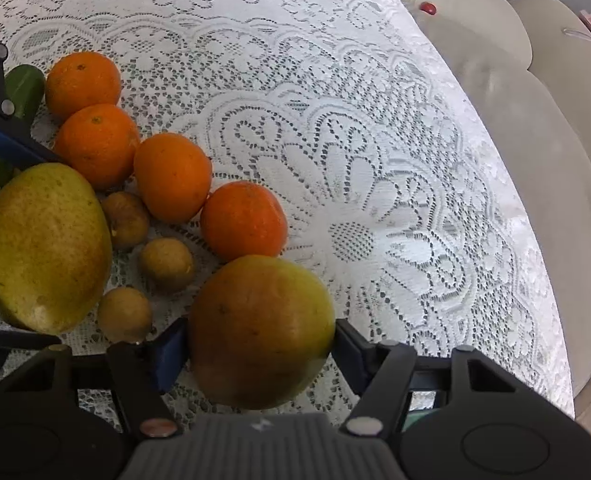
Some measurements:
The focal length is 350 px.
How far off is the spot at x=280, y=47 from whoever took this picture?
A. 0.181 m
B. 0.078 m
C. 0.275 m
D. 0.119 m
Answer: C
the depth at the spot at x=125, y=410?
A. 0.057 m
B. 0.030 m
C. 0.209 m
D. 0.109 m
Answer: A
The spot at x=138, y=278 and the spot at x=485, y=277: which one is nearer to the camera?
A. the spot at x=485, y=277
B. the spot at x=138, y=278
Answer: B
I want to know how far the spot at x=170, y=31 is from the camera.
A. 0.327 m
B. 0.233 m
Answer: B
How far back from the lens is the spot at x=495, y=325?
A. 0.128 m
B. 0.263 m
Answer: B
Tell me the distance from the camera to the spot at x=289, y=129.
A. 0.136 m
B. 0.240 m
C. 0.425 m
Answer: B
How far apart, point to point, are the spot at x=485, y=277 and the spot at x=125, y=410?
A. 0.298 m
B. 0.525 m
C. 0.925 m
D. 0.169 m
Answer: A
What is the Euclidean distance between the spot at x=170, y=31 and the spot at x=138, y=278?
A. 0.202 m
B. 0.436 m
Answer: A
